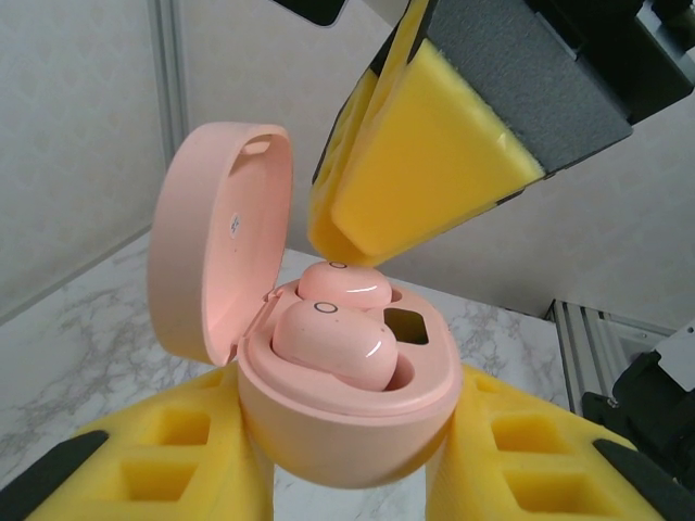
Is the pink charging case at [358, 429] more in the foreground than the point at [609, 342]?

Yes

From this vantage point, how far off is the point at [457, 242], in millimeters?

741 millimeters

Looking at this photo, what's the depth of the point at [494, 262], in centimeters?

73.8 centimeters

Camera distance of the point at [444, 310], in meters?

0.670 meters

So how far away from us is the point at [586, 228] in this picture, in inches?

26.0 inches

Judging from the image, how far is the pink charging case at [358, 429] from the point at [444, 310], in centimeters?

63.4 centimeters

